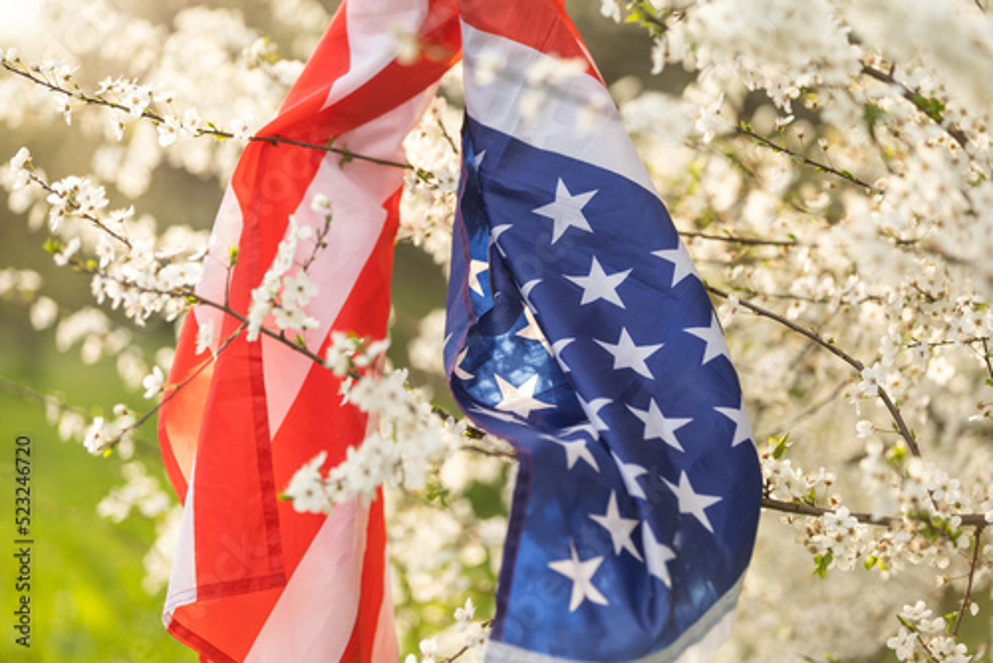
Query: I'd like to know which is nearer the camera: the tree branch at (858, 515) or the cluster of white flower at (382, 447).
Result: cluster of white flower
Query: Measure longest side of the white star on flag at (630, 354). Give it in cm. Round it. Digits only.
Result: 6
